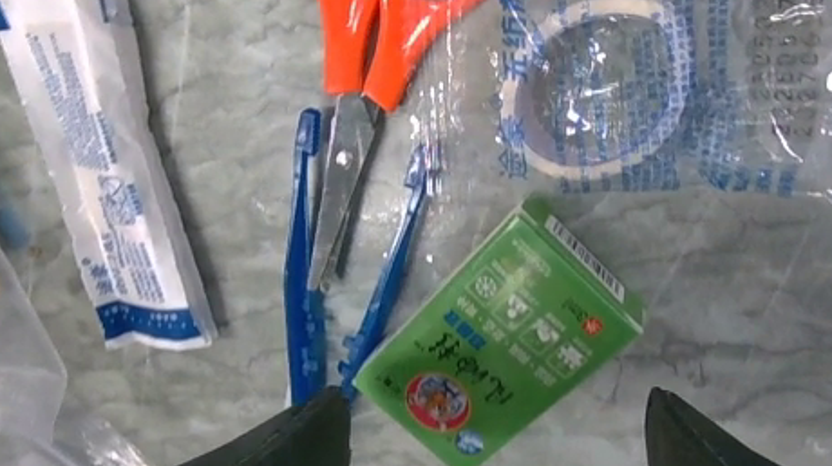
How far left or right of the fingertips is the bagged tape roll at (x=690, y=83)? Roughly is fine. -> 4 cm right.
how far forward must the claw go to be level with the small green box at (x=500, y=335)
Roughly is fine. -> 1 cm.
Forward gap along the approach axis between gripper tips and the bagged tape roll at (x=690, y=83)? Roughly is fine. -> 4 cm.
